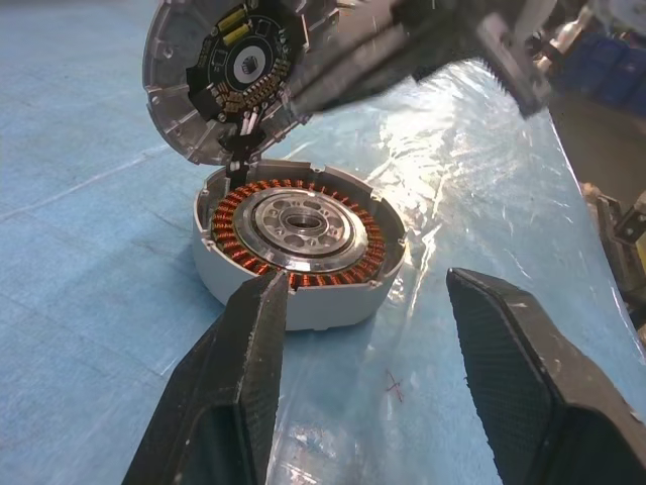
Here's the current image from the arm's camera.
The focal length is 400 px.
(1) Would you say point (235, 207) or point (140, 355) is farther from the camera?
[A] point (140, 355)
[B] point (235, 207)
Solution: B
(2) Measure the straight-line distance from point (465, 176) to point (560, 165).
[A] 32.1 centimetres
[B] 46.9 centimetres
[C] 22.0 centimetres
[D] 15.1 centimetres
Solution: D
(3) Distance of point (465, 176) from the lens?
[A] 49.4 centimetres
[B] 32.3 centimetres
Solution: B
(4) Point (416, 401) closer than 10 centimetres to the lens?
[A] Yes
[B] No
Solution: B
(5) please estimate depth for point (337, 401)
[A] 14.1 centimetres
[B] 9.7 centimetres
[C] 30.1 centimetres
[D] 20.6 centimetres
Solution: A
